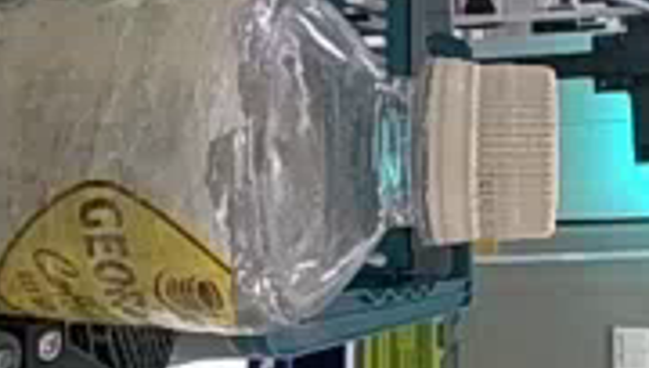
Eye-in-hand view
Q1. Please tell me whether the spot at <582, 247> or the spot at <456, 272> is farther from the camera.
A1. The spot at <582, 247>

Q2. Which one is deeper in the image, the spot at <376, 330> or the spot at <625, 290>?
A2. The spot at <625, 290>

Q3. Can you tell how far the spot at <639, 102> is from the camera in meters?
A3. 1.42 metres

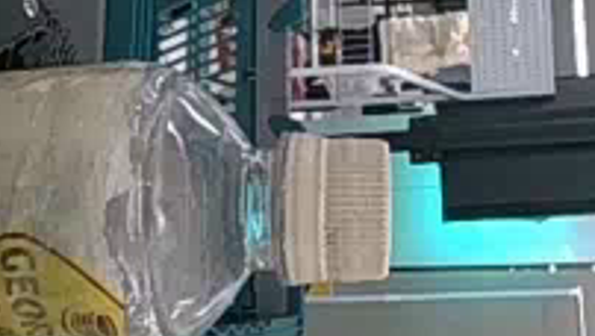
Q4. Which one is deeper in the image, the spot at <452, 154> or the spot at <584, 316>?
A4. The spot at <584, 316>

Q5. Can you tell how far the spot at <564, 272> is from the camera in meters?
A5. 2.05 metres

